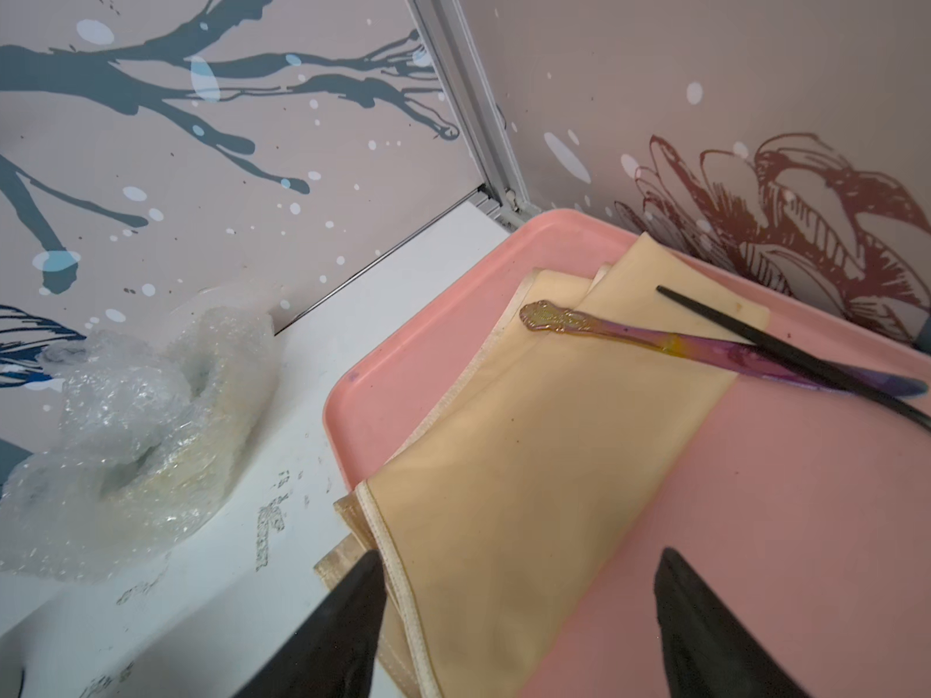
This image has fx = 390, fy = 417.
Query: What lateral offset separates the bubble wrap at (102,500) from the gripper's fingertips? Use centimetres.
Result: left by 26.9 cm
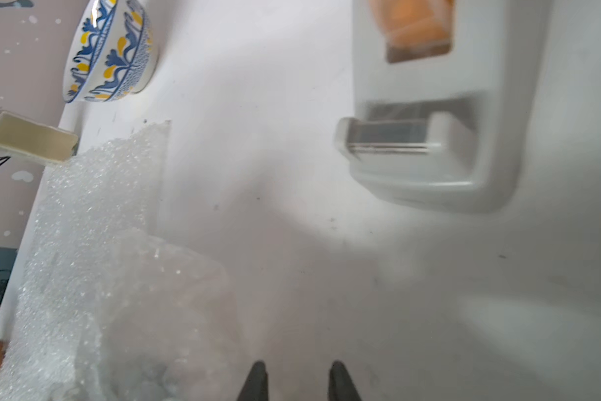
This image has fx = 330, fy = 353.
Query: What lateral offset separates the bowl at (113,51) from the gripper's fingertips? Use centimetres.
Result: left by 15.5 cm
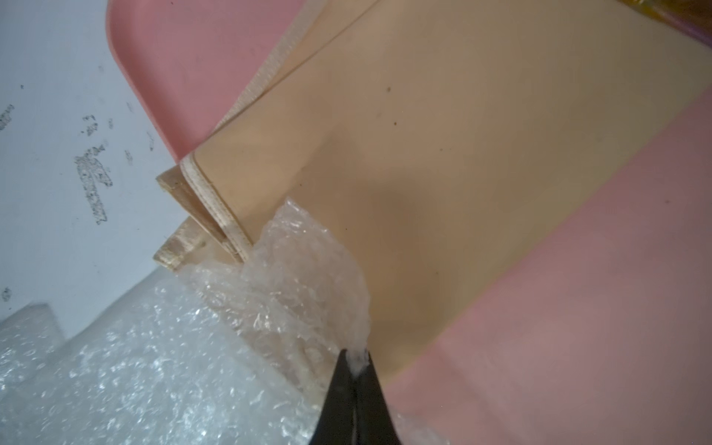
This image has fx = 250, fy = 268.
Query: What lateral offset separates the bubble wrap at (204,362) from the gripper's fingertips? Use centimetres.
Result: left by 8.5 cm
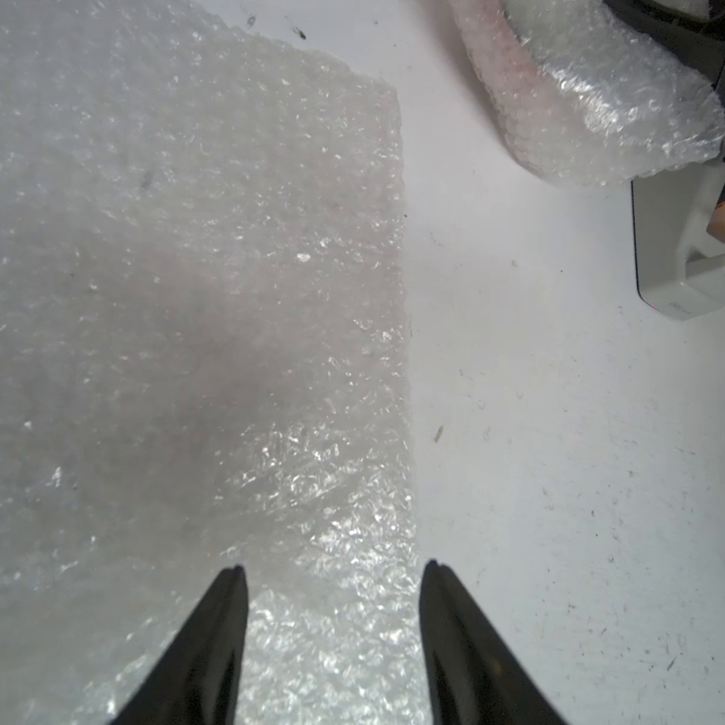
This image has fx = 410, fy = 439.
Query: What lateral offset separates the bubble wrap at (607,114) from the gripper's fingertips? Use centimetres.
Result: right by 12.1 cm
